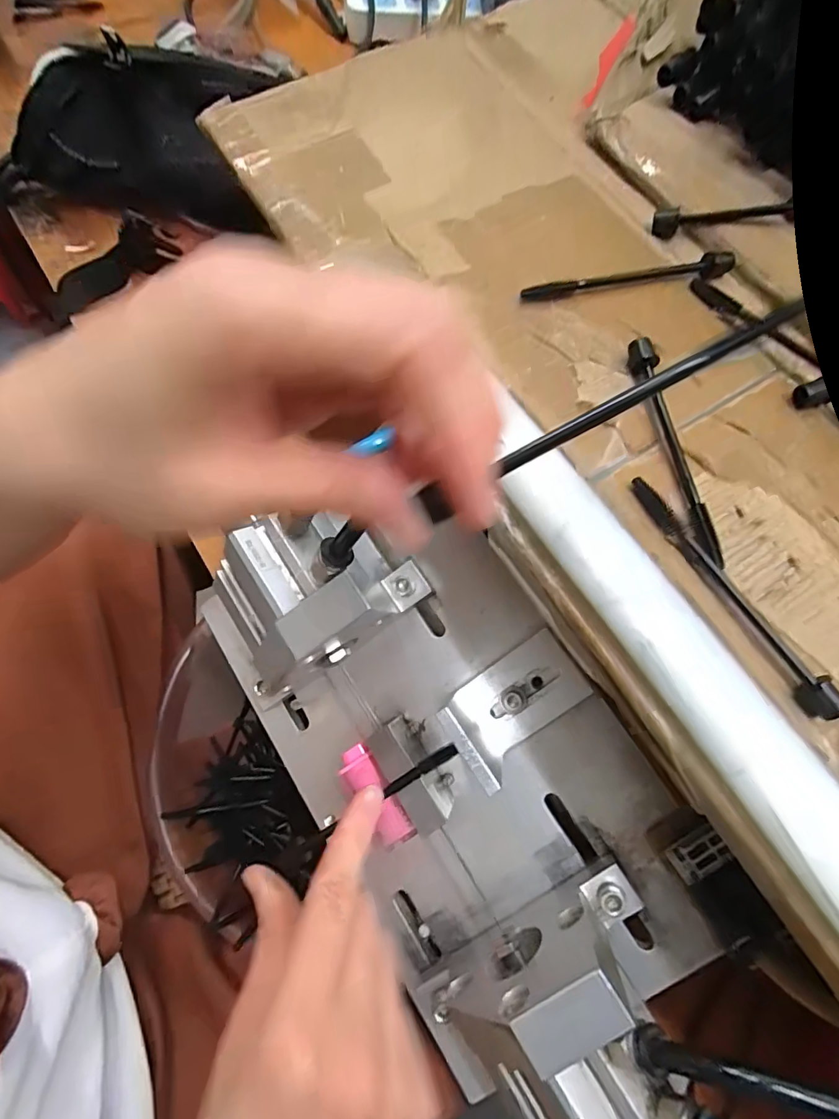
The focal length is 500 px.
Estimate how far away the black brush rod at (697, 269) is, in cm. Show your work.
Opposite edges: (521, 301), (735, 261)
Actual size ≈ 9.9 cm
Apparent size = √((735 - 521)² + (301 - 261)²) = 218 px
Distance = focal length · actual size / apparent size = 500 · 9.9 / 218 = 22.7 cm
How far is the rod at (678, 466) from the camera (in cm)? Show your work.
Opposite edges: (641, 338), (718, 567)
Actual size ≈ 9.5 cm
Apparent size = √((718 - 641)² + (567 - 338)²) = 242 px
Distance = focal length · actual size / apparent size = 500 · 9.5 / 242 = 19.6 cm
